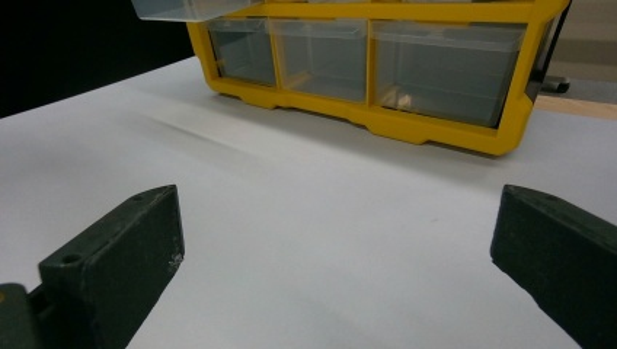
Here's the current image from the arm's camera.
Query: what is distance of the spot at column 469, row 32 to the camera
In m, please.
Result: Around 0.232 metres.
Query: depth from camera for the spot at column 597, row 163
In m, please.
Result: It's roughly 0.248 metres from the lens.
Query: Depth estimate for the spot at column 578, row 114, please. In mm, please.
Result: About 316 millimetres.
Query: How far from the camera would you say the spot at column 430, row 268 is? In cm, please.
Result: The spot at column 430, row 268 sits about 18.4 centimetres away.
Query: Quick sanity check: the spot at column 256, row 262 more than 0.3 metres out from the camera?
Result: no
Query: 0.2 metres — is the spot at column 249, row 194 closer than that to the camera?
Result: no
